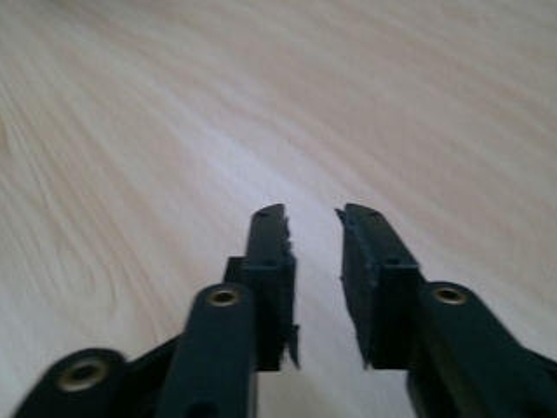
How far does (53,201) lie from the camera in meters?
0.181

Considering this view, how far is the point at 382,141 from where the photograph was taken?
0.204 metres

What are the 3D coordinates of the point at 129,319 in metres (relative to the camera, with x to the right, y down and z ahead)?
(-0.058, 0.043, 0.149)

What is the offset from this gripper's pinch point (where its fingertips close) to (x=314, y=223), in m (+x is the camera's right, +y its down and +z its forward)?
(0.006, 0.000, 0.061)

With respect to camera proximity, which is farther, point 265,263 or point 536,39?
point 536,39

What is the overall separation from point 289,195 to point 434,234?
2.70 inches

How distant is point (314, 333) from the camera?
0.478ft

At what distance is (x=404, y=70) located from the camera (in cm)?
23.9

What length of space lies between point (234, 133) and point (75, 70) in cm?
11.9

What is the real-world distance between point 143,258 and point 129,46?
165mm

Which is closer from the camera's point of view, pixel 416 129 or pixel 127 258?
pixel 127 258

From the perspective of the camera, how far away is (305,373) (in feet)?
0.452

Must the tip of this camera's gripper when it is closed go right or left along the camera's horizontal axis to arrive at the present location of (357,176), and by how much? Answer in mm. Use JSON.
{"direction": "right", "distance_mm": 30}

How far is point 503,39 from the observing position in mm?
261

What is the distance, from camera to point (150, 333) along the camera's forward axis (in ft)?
0.479

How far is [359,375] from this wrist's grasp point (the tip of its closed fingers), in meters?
0.063

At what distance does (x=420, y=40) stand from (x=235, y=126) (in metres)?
0.149

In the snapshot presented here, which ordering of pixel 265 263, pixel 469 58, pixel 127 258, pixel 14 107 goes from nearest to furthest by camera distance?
pixel 265 263
pixel 127 258
pixel 14 107
pixel 469 58

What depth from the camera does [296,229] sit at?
0.564 feet

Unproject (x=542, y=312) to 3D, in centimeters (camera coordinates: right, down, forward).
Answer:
(10.6, 4.2, 15.0)

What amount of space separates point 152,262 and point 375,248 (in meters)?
0.113

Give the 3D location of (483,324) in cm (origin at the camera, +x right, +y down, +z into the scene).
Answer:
(3.3, 1.9, 6.0)

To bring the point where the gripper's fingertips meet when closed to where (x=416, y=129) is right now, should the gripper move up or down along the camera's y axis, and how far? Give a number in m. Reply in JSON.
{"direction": "up", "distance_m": 0.050}

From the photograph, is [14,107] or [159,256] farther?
[14,107]

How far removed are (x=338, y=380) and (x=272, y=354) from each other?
0.072m

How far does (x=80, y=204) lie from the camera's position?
7.07 inches

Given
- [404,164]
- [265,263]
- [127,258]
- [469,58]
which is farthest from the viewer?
[469,58]
